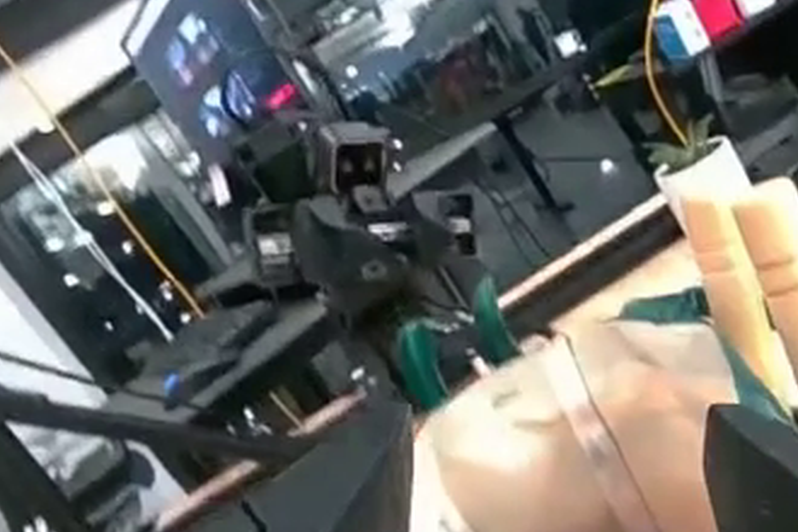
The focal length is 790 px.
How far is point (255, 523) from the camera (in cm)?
7.0
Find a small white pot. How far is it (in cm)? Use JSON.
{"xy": [721, 160], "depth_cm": 71.0}
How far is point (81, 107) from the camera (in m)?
3.625
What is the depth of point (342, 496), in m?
0.076
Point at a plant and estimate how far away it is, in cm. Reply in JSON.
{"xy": [673, 155], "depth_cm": 73.4}
